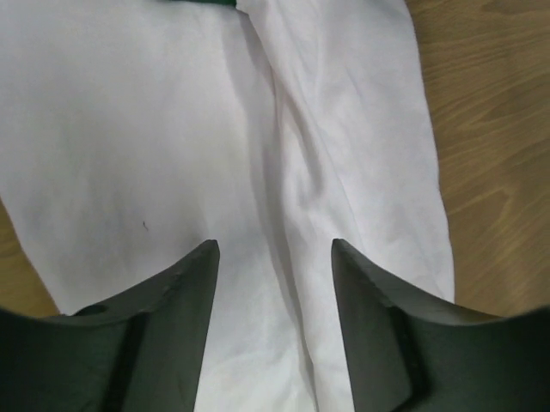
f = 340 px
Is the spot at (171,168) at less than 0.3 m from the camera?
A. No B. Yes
B. Yes
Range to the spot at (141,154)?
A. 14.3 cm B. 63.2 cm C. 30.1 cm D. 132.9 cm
A. 14.3 cm
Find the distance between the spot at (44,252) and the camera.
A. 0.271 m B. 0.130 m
B. 0.130 m
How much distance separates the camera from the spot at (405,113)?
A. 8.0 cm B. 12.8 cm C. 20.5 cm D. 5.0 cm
C. 20.5 cm
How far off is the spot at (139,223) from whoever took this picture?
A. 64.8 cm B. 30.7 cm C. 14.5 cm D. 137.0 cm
C. 14.5 cm
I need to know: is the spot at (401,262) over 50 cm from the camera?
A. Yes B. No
B. No
